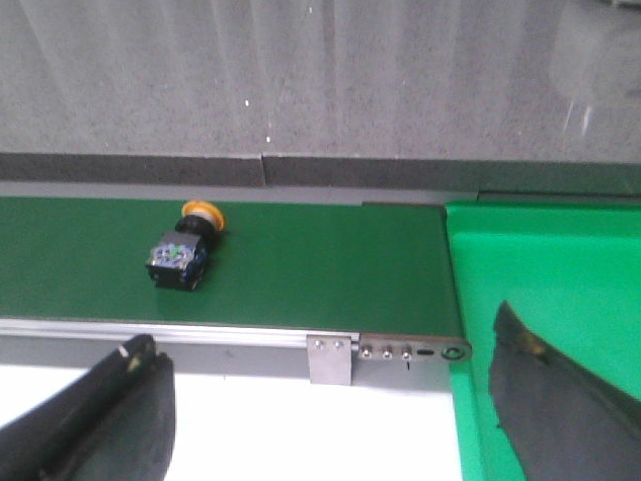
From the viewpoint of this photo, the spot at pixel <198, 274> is 41 cm away.
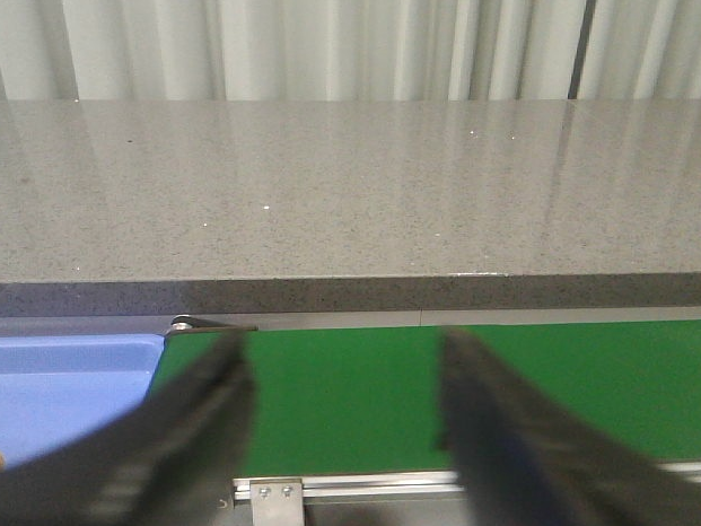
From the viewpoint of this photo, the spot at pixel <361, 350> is 47 cm away.
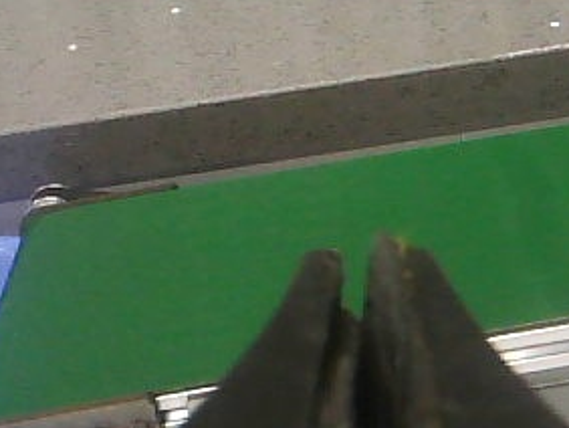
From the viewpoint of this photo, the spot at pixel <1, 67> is 63 cm away.
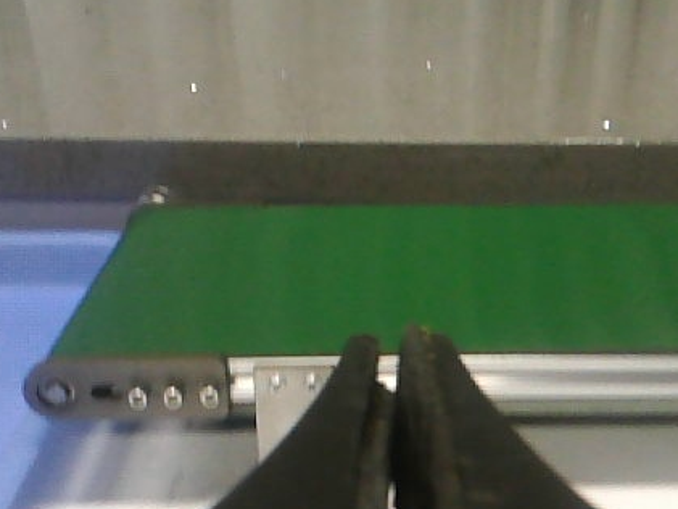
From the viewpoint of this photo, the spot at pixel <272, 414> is 34 cm away.
